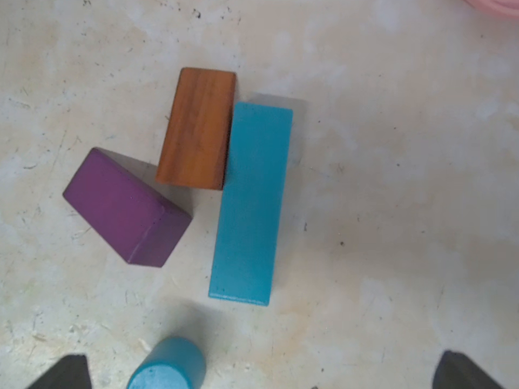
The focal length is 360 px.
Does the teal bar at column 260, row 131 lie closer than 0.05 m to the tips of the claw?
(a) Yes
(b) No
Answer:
(b)
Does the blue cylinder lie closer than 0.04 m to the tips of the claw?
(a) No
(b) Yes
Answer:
(a)
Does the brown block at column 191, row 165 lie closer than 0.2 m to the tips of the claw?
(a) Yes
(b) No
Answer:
(a)
